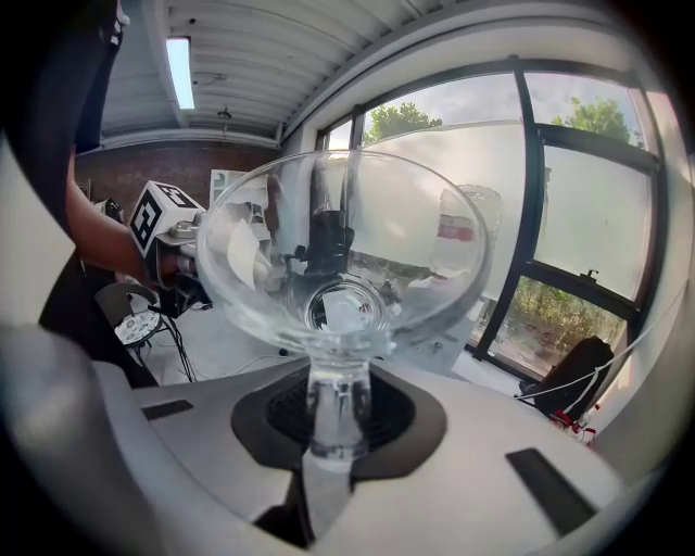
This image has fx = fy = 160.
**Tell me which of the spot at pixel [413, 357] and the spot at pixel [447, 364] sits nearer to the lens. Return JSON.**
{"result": "spot at pixel [447, 364]"}

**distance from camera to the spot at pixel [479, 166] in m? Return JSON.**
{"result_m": 0.845}

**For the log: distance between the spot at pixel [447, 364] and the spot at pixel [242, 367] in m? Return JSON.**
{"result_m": 1.366}

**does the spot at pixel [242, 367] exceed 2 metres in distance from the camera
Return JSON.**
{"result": false}

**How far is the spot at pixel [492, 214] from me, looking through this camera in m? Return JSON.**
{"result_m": 0.478}

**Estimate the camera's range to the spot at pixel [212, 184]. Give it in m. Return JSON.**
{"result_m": 2.062}

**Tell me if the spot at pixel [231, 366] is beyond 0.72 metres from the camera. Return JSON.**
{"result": true}

